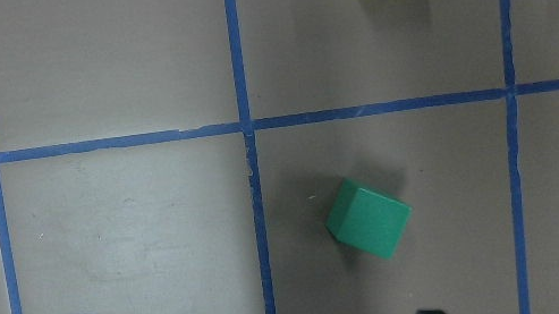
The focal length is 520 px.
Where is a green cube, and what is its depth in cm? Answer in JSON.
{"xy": [367, 219], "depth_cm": 44.9}
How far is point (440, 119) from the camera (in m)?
0.481
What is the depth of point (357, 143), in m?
0.484
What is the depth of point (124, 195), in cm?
49.1
